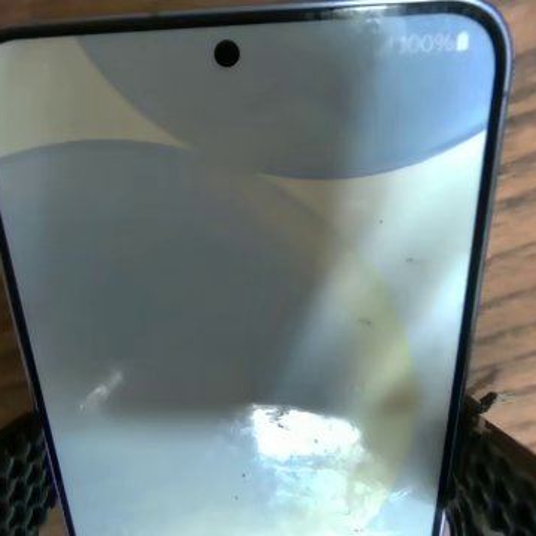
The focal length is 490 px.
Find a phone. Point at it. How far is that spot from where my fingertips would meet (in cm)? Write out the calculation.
Where the fingertips would meet: at (225, 440), depth ≈ 9.5 cm
Phone: at (237, 157), depth ≈ 6.7 cm
Ahead = object depth - fingertip depth = 6.7 - 9.5 = -2.8 cm
Right of the fingertips ≈ 0.2 cm
Down from the fingertips ≈ -4.9 cm
Total distance = √(ahead² + right² + down²) = √((-2.8)² + 0.2² + (-4.9)²) = 5.6 cm
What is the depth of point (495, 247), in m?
0.083
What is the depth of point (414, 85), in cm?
6.3
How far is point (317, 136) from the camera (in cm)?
6.5
